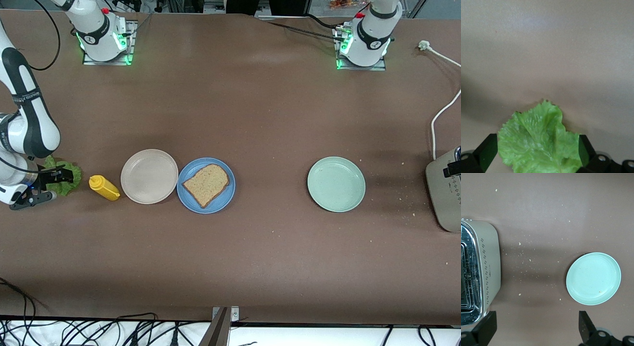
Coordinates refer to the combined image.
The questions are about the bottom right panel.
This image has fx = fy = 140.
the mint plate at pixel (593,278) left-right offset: Right 17.9 cm.
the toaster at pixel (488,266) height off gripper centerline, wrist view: Up 3.2 cm.
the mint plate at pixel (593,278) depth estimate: 51.2 cm.
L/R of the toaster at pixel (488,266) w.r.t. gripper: Left.
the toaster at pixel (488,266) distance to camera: 34.7 cm.
